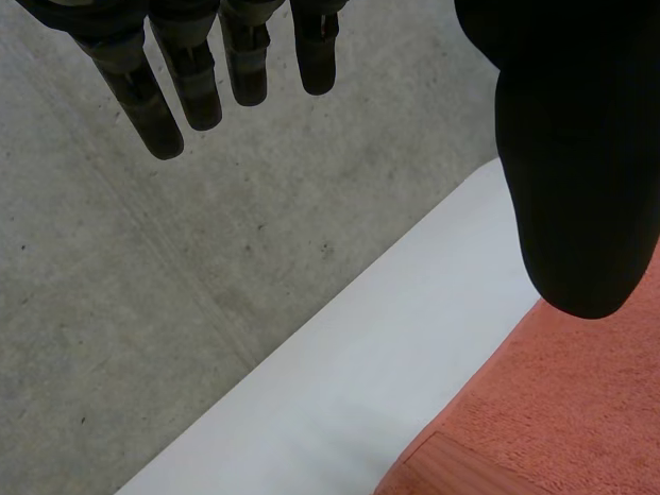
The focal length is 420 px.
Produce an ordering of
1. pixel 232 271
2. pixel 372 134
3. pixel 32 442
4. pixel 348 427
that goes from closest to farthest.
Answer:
1. pixel 348 427
2. pixel 32 442
3. pixel 232 271
4. pixel 372 134

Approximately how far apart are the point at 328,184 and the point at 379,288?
0.211 metres

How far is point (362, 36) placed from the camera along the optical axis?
0.802 metres

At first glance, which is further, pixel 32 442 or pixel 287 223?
pixel 287 223

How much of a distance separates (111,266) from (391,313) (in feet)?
1.249

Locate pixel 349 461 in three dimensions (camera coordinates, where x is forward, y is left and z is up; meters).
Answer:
(0.352, -0.016, -0.183)

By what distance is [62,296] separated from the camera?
0.522 metres

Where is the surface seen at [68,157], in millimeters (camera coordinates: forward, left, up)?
(541, 342, 117)

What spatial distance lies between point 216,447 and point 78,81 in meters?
0.506

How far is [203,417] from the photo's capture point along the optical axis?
0.565m

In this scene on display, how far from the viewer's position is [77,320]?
0.528 m

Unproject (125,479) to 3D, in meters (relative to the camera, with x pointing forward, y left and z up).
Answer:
(0.530, 0.263, -0.300)

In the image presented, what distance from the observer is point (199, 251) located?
24.11 inches

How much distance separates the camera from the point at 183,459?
1.617 feet

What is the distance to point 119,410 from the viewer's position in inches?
21.26

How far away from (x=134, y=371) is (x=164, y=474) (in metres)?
0.139

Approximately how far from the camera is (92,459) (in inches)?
20.41

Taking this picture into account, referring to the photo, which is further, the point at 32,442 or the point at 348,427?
the point at 32,442

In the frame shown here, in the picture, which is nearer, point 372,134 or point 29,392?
point 29,392

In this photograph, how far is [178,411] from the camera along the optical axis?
57.6 centimetres

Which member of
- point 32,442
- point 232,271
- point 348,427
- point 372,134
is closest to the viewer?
point 348,427

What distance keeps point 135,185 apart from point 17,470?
1.222ft

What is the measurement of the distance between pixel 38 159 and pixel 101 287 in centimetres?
17.9
